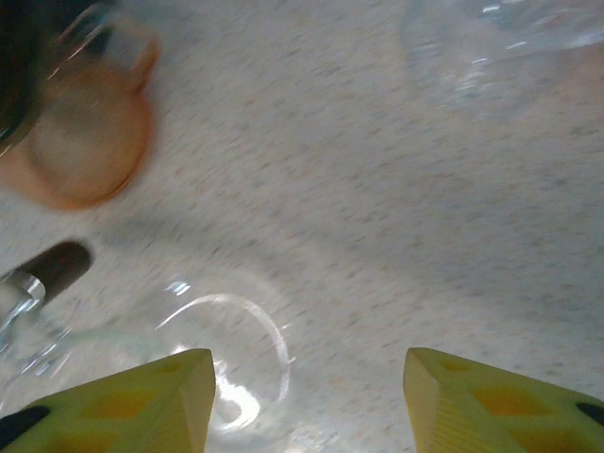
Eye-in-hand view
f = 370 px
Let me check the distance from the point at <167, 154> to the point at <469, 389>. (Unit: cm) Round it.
Estimated: 23 centimetres.
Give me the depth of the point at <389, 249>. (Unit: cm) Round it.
The point at <389, 249> sits about 22 centimetres away.
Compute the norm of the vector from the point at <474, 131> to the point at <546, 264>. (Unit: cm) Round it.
Best guess: 9 centimetres.
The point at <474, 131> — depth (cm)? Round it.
The camera is 22 centimetres from the point at <474, 131>.
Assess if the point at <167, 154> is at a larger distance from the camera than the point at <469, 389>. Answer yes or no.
Yes.
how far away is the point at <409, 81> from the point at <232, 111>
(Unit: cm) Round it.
About 11 centimetres.
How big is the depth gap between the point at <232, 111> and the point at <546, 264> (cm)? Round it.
Roughly 4 centimetres farther from the camera.
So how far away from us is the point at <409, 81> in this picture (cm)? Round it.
Estimated at 23 centimetres.
